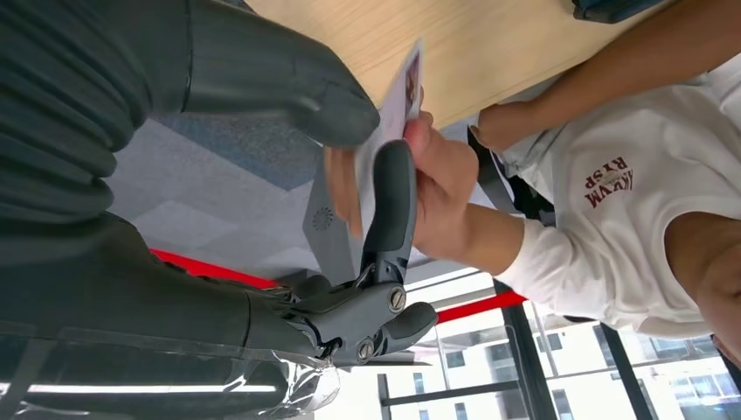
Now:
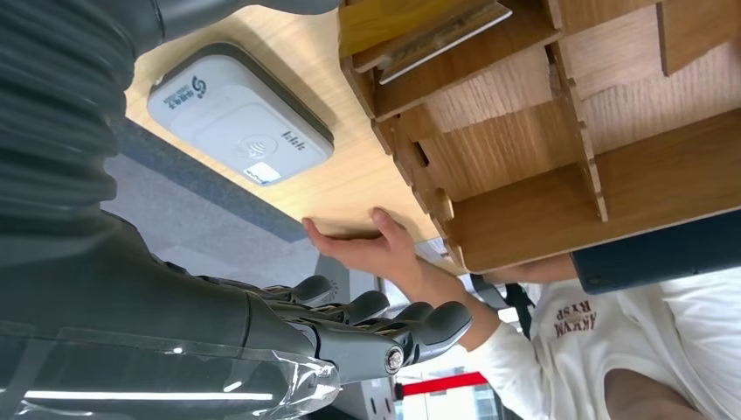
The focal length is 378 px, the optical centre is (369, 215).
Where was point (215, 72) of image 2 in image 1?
out of view
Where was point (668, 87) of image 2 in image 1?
out of view
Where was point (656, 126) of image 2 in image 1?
out of view
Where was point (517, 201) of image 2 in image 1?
out of view
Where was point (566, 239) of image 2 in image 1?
out of view
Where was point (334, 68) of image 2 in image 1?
out of view
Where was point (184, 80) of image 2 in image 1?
out of view
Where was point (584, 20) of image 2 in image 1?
out of view
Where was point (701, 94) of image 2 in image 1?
out of view
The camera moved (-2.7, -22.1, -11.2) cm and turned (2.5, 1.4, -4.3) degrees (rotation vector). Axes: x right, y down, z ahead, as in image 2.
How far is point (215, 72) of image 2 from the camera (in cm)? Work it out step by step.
Match in image 1: out of view, so can't triangulate
Depth ≈ 24.6 cm
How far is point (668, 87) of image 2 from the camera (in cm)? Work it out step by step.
Match in image 1: out of view, so can't triangulate
Depth ≈ 22.7 cm
